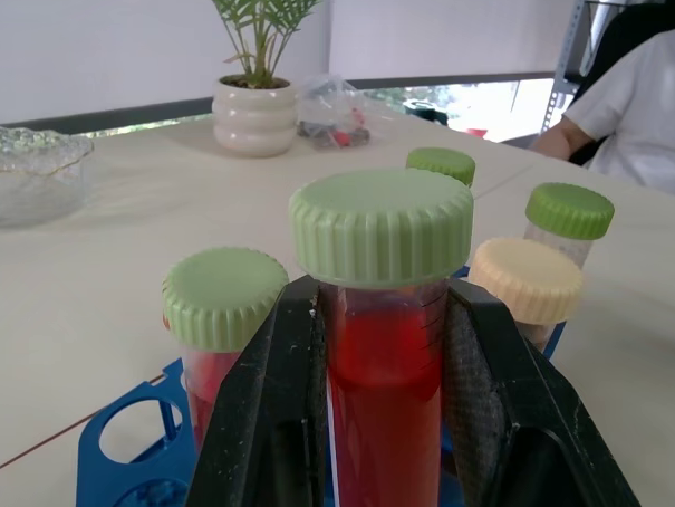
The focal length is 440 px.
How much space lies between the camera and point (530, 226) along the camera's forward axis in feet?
0.65

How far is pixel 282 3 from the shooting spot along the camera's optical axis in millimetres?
471

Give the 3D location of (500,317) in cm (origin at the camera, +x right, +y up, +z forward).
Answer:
(2.7, -1.1, 7.4)

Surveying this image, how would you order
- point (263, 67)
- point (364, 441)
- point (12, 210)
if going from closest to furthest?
1. point (364, 441)
2. point (12, 210)
3. point (263, 67)

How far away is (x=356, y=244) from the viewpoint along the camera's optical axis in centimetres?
6.7

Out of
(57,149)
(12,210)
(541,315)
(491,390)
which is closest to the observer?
(491,390)

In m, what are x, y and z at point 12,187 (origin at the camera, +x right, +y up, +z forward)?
(-0.271, 0.056, 0.362)

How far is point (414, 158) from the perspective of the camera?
8.45 inches

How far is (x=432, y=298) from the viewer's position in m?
0.08

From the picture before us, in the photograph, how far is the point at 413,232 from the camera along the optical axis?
0.220ft

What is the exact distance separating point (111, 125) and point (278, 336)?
0.72 meters

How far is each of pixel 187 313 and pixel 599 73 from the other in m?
1.11

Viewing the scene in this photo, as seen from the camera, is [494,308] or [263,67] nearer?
[494,308]

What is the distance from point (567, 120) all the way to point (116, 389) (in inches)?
40.19

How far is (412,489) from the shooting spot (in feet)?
0.31

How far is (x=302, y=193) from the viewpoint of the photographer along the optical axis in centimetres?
7.7

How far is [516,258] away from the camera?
14.1 cm

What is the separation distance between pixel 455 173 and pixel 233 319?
14.0 cm

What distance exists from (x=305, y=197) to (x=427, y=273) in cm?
2.4

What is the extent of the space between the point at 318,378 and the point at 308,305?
0.01m

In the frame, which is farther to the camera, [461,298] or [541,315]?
[541,315]

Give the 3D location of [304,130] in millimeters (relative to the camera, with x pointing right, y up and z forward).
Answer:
(-46, 169, 602)

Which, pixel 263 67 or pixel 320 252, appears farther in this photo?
pixel 263 67
